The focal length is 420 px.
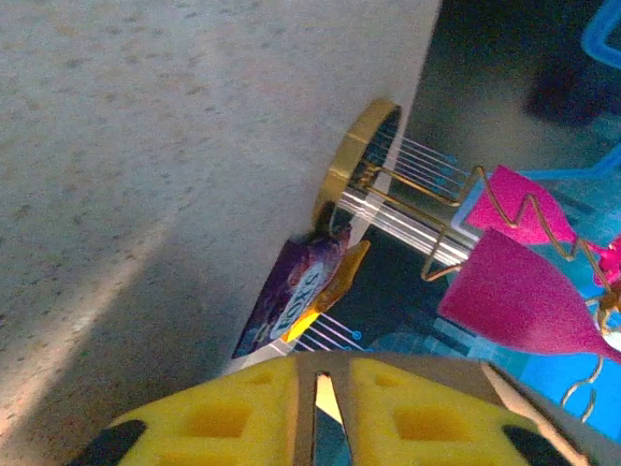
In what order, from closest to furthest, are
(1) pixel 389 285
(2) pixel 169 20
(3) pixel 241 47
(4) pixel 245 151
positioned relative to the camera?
1. (2) pixel 169 20
2. (3) pixel 241 47
3. (4) pixel 245 151
4. (1) pixel 389 285

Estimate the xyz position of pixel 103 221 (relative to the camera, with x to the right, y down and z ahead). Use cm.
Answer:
(-7.5, -0.4, 15.2)

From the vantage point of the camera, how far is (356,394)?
79 mm

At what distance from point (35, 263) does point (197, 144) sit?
0.077 m

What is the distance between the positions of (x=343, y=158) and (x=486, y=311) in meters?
0.175

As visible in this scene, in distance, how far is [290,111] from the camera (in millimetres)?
244

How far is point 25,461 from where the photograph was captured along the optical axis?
186 mm

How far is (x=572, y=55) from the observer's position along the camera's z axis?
407mm

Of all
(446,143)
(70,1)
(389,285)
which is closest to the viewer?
(70,1)

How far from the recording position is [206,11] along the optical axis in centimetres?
14.3

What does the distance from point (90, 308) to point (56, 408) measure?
0.054 metres

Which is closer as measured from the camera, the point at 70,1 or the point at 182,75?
the point at 70,1

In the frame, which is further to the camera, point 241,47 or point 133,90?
point 241,47

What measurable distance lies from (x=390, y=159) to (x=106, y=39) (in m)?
0.596

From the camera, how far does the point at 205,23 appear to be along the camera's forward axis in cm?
14.6

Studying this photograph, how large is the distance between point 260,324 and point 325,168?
6.42 inches

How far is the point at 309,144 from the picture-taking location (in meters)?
0.303

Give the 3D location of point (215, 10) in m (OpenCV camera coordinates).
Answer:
(-0.034, -0.079, 0.146)

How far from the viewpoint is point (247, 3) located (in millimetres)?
160

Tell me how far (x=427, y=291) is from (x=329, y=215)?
54.7 centimetres

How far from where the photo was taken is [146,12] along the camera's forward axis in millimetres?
122

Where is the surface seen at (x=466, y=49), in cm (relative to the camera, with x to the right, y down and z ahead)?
(17.9, -21.0, 47.0)
